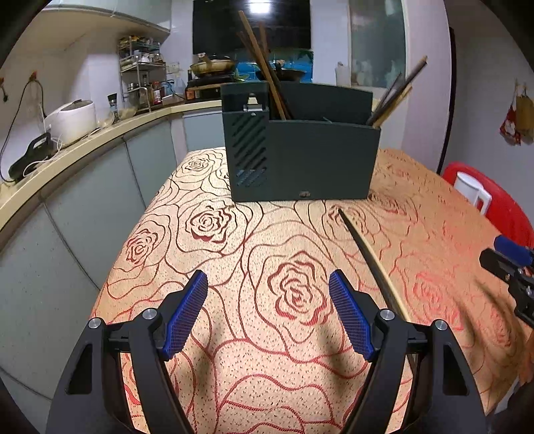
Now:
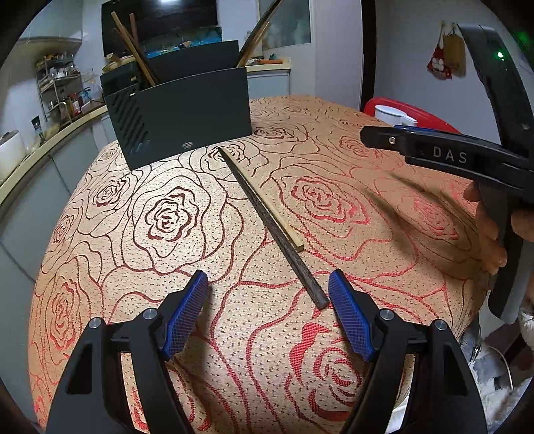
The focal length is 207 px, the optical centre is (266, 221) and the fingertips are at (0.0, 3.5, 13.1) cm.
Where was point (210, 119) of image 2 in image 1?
[335, 175]
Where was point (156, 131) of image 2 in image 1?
[278, 170]
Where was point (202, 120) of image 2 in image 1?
[328, 173]
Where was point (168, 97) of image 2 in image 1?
[301, 137]
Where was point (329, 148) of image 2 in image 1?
[436, 237]
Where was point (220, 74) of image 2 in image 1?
[358, 131]
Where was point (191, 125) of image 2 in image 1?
[316, 175]
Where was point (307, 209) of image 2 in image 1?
[425, 311]
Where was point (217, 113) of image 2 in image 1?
[344, 170]
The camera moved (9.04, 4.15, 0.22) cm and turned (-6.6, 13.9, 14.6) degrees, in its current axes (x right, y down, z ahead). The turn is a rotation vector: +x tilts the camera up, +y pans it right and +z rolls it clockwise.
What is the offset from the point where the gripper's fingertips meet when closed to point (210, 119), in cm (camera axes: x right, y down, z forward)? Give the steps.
In image 1: (335, 175)
Lens distortion: too large to triangulate
Depth ~ 27.1 cm
Right of the camera ~ -8.3 cm
Down from the camera ~ -15.2 cm
Offset = (right, down, depth) - fingertips = (-8.3, -15.2, 27.1) - (0.0, 3.5, 13.1) = (-8.3, -18.7, 14.0) cm
If I closed now, would that point be between the fingertips? no
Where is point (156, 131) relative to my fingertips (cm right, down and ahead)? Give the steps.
In image 1: (278, 170)
Lens distortion: too large to triangulate
Depth ~ 24.8 cm
Right of the camera ~ -16.0 cm
Down from the camera ~ -13.2 cm
Offset = (right, down, depth) - fingertips = (-16.0, -13.2, 24.8) - (0.0, 3.5, 13.1) = (-16.0, -16.7, 11.7) cm
If I closed now, would that point be between the fingertips? no
